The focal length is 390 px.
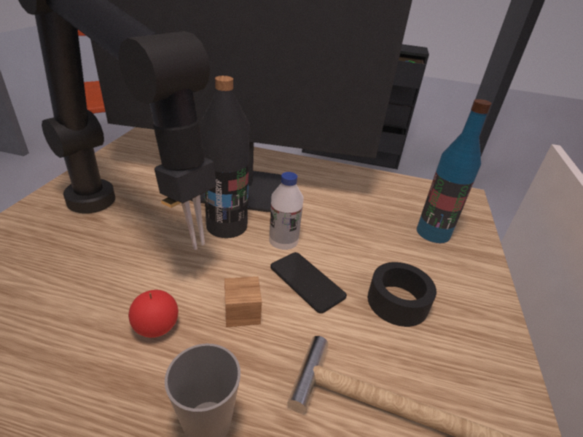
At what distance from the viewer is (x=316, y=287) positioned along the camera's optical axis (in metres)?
0.693

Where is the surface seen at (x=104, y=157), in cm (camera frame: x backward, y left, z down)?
(-102.7, 49.8, -16.2)

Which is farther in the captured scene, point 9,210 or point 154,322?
point 9,210

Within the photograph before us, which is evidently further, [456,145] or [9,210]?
[9,210]

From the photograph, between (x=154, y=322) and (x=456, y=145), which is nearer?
(x=154, y=322)

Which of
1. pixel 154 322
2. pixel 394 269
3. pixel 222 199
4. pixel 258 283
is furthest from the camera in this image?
pixel 222 199

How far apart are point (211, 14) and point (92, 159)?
14.71 inches

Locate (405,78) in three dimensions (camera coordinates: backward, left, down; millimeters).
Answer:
(-2090, -618, -760)

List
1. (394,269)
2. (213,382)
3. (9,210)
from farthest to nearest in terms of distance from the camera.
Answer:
(9,210)
(394,269)
(213,382)

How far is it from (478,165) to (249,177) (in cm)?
50.2

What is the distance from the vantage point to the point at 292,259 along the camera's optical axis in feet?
2.453

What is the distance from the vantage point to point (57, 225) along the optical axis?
0.785 meters

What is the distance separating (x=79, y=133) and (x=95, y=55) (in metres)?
0.189

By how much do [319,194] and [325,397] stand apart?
52.9 cm

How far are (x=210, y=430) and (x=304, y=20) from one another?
680mm

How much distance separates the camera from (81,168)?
782 millimetres

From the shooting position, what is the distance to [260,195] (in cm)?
92.1

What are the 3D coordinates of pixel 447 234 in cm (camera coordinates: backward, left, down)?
(-83.1, -33.5, 3.5)

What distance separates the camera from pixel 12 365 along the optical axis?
535mm

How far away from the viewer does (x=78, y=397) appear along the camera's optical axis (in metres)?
0.507

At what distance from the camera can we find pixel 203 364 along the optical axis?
47.5 centimetres

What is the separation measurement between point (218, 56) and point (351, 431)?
0.699m

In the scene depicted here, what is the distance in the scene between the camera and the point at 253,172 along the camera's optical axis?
3.301 ft
